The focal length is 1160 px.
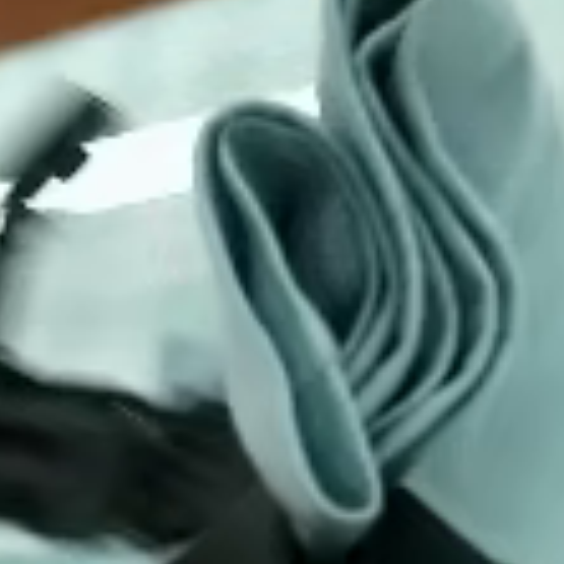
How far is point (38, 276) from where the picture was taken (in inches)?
28.19

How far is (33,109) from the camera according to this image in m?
0.790

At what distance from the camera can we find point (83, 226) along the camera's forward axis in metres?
0.715

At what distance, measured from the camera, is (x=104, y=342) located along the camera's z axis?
0.665m

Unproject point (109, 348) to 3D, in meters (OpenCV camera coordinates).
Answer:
(-0.097, 0.037, 0.662)

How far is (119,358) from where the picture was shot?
25.72 inches

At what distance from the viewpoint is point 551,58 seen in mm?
596

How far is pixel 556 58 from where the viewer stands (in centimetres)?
59.4

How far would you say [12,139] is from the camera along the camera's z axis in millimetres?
787

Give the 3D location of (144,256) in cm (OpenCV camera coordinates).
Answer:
(-8.0, -1.5, 67.9)

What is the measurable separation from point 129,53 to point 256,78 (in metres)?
0.113

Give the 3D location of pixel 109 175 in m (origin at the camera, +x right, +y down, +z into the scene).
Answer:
(-0.107, -0.066, 0.724)

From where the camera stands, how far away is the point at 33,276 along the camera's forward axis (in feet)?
2.356
